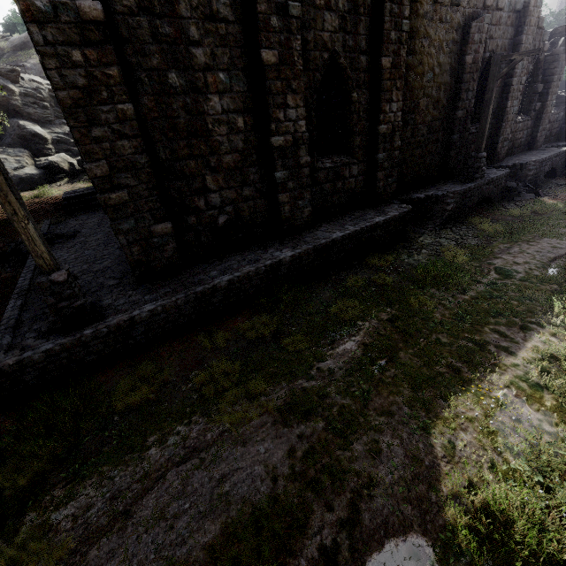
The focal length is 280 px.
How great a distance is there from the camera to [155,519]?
3.47 meters

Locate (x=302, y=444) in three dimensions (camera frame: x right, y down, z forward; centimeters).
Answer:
(30, 240, 421)

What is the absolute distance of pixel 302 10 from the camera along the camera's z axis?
304 inches

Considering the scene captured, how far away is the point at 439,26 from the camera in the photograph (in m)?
10.8

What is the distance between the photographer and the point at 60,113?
2986cm

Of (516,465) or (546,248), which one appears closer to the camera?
(516,465)

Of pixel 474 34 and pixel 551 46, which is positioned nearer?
pixel 474 34

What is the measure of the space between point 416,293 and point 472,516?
5.00 metres

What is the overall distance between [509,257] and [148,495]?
429 inches

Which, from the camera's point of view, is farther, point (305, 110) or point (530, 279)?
point (305, 110)

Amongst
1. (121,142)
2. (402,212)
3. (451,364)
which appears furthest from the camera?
(402,212)

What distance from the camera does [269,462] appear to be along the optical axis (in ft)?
13.1

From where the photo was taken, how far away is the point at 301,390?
504 centimetres

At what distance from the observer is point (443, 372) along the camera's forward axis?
16.9ft

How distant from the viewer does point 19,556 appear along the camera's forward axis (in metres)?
3.19

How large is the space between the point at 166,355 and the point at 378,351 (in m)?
4.47

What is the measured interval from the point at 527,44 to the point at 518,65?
92cm

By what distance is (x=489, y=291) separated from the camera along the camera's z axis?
7355 mm

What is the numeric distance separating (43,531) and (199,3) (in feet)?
32.7

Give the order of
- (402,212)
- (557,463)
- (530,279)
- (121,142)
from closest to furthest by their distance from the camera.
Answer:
(557,463) < (121,142) < (530,279) < (402,212)

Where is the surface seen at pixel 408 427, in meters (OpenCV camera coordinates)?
(1.89, 2.19, 4.29)

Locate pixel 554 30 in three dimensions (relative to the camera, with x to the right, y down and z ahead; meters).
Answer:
(16.03, -14.93, 16.73)

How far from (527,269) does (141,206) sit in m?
10.8
